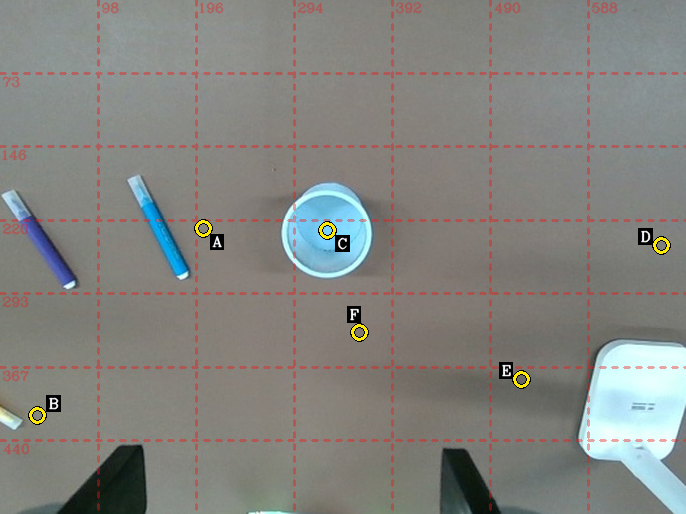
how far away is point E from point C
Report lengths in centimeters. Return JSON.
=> {"estimate_cm": 31.7}
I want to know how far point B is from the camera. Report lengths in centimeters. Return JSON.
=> {"estimate_cm": 67.3}
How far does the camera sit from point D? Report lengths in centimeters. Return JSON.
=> {"estimate_cm": 60.4}
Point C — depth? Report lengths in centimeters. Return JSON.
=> {"estimate_cm": 59.9}
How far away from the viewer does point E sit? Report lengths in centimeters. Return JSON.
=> {"estimate_cm": 65.0}
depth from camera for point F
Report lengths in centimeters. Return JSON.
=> {"estimate_cm": 63.6}
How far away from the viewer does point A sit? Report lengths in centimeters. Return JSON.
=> {"estimate_cm": 60.5}
